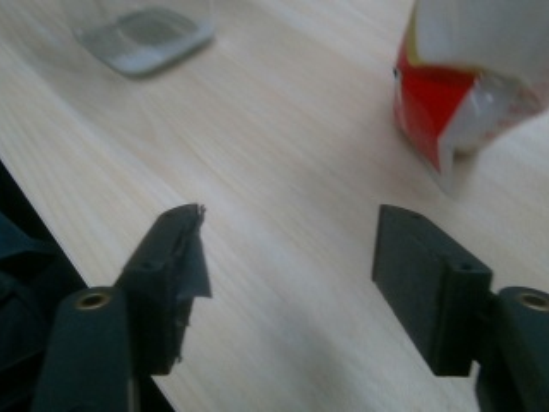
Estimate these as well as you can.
[request] What's the extra depth of the sugar bag at x=493, y=78 beyond the spot at x=422, y=249? Answer in centimetres. Reply in plain English.
[reply] Something like 5.3 cm.
[request] Distance from the sugar bag at x=493, y=78 to the spot at x=215, y=268? Answer in centimetres. Reply in plain English.
[reply] approx 12.2 cm
[request] What distance separates the spot at x=268, y=213 from the camera? Answer in centimetres. Reply in plain English.
[reply] The spot at x=268, y=213 sits about 16.6 cm away.
[request] Is the container at x=141, y=35 at less than 10 cm from the camera? (Y/N)
[reply] N
